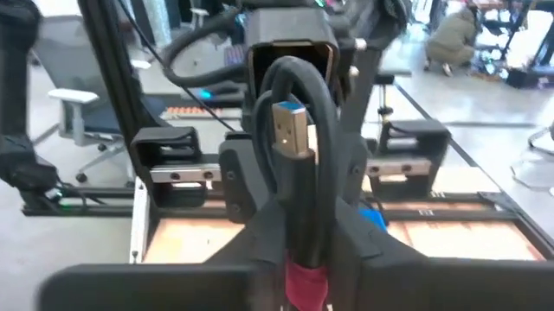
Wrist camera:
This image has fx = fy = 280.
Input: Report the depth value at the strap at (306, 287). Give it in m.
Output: ~0.090m
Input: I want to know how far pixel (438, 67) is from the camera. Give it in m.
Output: ~4.074m
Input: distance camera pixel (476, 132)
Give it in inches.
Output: ~102.9in
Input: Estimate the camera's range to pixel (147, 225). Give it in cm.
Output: ~51.3cm
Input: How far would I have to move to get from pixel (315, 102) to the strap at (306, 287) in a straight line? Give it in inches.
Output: ~2.3in
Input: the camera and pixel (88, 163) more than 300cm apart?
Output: No
